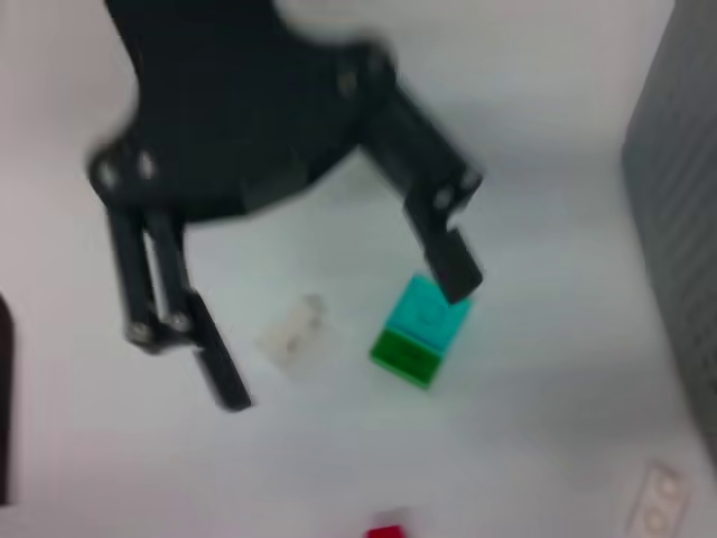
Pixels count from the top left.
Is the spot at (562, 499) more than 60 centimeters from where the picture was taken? Nope
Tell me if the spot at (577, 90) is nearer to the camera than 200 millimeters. Nope
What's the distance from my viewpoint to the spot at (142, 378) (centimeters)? Roughly 32.7 centimeters
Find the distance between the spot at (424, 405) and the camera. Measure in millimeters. Roughly 311 millimeters
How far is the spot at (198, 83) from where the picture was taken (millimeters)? Roughly 163 millimeters
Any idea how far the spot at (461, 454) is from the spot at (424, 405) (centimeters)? Roughly 2.7 centimeters
